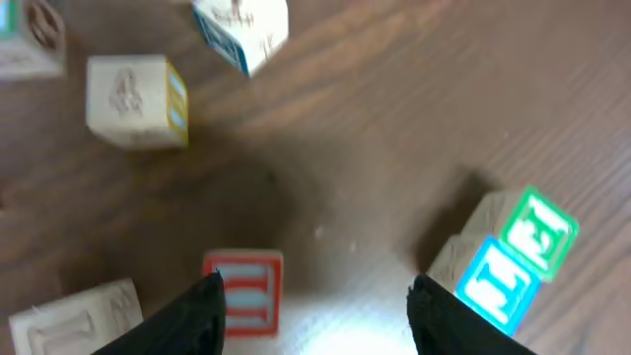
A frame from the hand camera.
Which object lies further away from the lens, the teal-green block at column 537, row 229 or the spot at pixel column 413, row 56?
The spot at pixel column 413, row 56, I'd say.
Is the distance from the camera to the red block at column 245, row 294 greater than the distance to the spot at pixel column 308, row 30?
No
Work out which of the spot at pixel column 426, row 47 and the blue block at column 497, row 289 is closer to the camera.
The blue block at column 497, row 289 sits closer.
